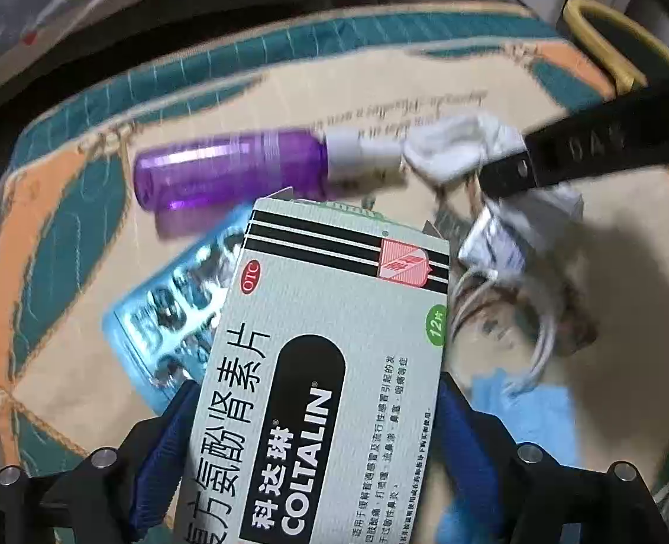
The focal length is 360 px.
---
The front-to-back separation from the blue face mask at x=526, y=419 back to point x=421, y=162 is 0.065 m.
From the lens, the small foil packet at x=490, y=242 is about 0.153 m away.
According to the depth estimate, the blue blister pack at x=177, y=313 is 0.137 m from the camera.
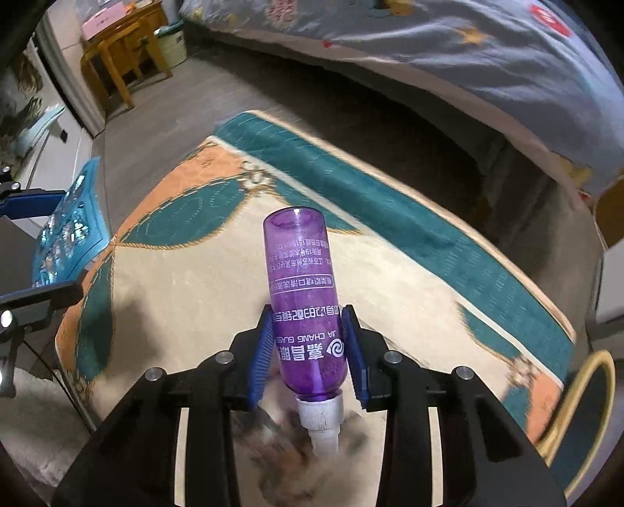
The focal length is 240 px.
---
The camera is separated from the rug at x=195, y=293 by 0.178 m.
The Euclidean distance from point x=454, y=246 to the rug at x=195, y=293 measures 0.223 m.
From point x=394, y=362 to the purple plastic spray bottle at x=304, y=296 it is 0.046 m.
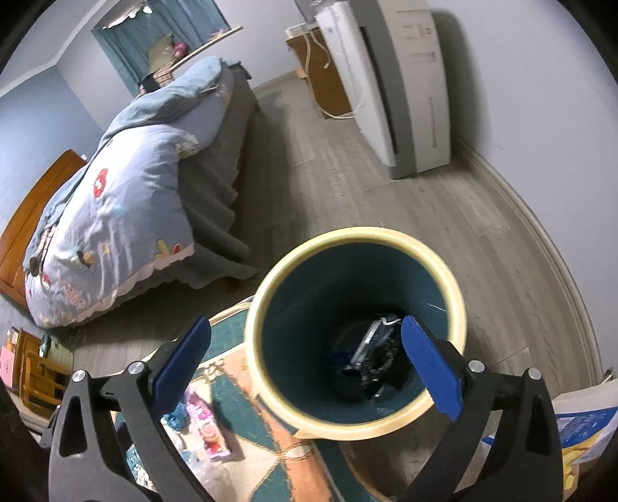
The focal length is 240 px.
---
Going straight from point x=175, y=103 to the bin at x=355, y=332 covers 0.713 m.
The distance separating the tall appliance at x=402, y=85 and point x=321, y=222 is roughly 0.469 m.
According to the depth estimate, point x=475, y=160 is 0.552 m from the camera.
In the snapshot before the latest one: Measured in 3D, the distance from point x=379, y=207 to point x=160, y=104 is 1.030 m.
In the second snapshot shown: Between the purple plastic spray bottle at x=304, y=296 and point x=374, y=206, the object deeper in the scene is point x=374, y=206.
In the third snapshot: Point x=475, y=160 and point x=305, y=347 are 0.707 m apart.
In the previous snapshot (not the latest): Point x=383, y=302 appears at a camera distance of 0.173 m.
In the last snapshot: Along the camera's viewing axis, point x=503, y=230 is 0.465 m out.
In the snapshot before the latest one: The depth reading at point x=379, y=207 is 0.194 m.
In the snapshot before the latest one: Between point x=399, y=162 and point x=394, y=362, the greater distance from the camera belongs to point x=399, y=162.
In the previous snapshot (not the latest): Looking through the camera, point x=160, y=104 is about 0.708 m away.
